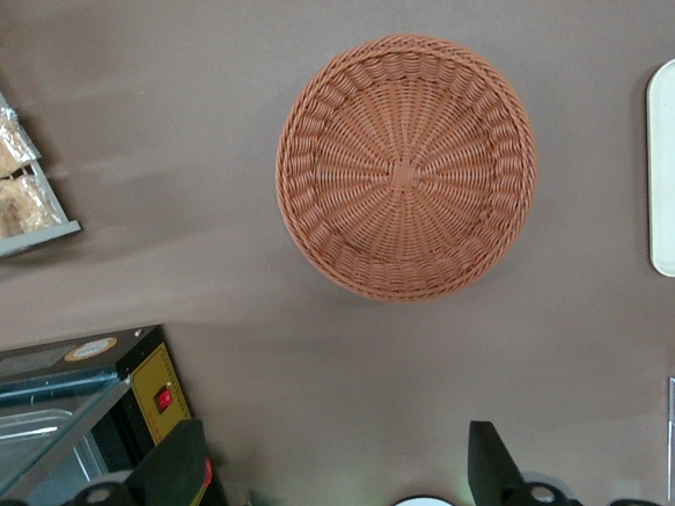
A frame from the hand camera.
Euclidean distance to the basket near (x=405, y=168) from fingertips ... 43.0 centimeters
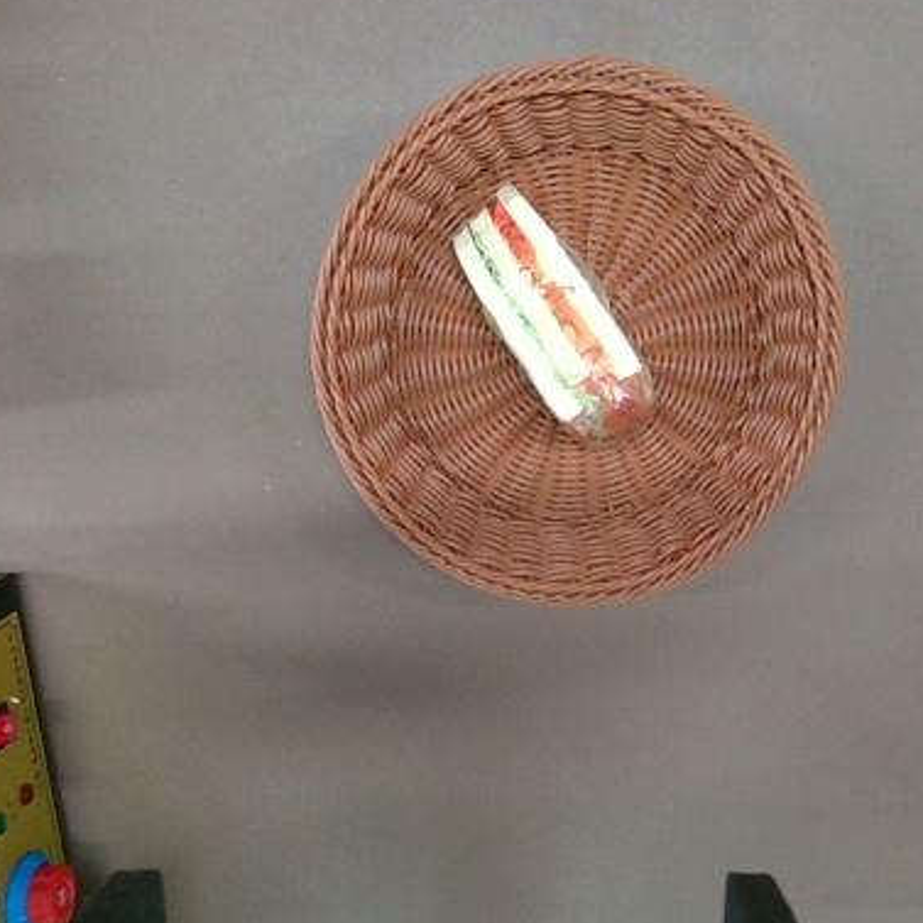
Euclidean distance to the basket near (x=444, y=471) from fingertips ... 44.2 centimeters
